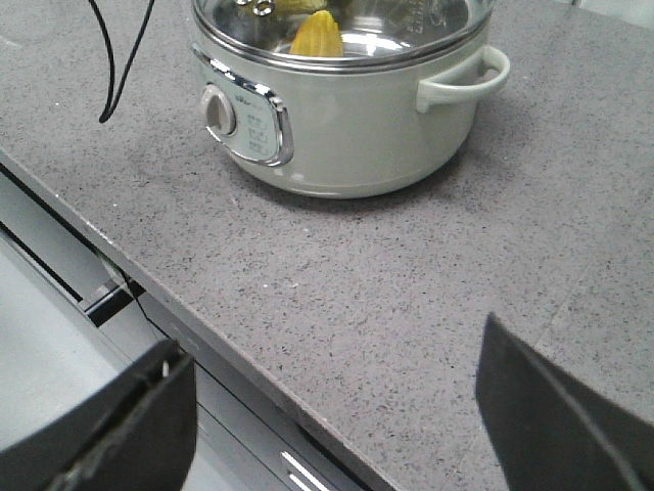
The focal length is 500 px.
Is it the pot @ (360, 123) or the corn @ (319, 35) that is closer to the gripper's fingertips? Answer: the pot
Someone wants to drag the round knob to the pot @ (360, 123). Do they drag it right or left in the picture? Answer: right
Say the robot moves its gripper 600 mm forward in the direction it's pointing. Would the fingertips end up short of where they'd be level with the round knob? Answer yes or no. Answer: no
